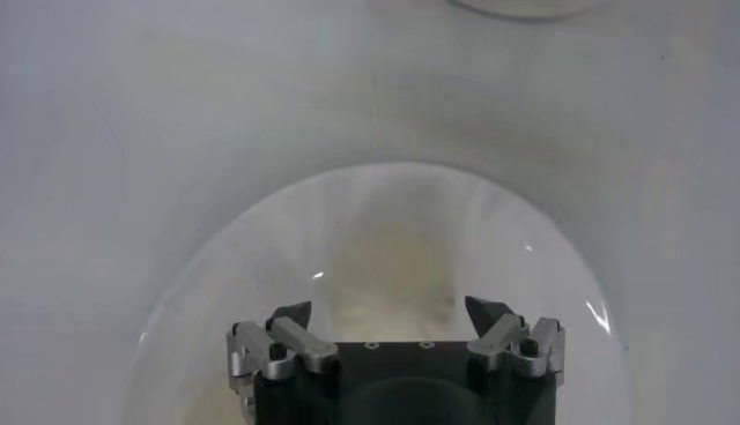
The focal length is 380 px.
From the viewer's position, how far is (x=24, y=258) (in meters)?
0.213

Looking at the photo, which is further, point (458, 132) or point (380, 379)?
point (458, 132)

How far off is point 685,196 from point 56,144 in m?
0.434

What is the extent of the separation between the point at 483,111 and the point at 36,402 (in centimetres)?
32.5

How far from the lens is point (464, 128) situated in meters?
0.262

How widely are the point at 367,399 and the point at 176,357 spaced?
5.49 inches

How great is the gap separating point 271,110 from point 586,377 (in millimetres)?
274

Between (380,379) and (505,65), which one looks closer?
(380,379)

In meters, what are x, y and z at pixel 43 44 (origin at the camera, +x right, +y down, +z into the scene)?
(-0.189, -0.100, 0.216)

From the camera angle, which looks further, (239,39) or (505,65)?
(505,65)

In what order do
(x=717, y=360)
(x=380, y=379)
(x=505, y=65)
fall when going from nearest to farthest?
(x=380, y=379), (x=505, y=65), (x=717, y=360)

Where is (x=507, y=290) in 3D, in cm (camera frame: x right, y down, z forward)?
(9.0, 4.8, 25.5)

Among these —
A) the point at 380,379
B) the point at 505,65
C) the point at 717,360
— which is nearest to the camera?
the point at 380,379

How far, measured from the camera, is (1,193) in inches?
8.33

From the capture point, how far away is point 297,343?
15.5 cm

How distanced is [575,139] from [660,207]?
89 millimetres

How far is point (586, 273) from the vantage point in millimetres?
249

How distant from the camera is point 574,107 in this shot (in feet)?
0.912

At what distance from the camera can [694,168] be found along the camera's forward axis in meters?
0.296

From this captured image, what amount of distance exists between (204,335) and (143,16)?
193 mm

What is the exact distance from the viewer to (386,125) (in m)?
0.253

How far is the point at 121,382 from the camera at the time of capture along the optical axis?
0.221m

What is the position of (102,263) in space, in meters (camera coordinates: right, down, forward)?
(-0.158, 0.026, 0.220)
